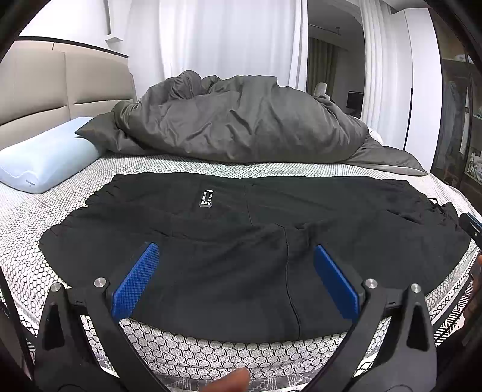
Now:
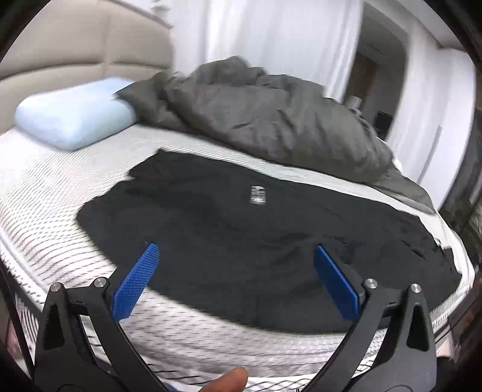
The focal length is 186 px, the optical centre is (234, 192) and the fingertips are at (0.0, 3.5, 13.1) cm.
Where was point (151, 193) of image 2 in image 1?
[101, 215]
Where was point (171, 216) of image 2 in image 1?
[125, 233]
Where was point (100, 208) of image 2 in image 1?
[56, 235]
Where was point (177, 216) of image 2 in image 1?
[131, 233]
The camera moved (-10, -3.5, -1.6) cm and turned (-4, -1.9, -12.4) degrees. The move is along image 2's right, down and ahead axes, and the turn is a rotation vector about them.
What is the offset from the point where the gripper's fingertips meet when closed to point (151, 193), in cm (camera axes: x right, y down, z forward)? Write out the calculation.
Same point in image 1: (101, 215)
Lens distortion: too large to triangulate
Depth: about 33.3 cm
Right of the camera: about -16.0 cm
Down from the camera: about 0.2 cm
From the fingertips = (right, down, depth) - fingertips = (-16.0, 0.2, 33.3) - (0.0, 3.5, 13.1) = (-16.0, -3.3, 20.2) cm
Between the fingers? no
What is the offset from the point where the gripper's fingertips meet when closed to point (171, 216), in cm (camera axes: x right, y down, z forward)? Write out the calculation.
Same point in image 1: (125, 233)
Lens distortion: too large to triangulate
Depth: about 30.8 cm
Right of the camera: about -11.0 cm
Down from the camera: about 4.1 cm
From the fingertips = (right, down, depth) - fingertips = (-11.0, 4.1, 30.8) - (0.0, 3.5, 13.1) = (-11.0, 0.6, 17.7) cm
Between the fingers? no
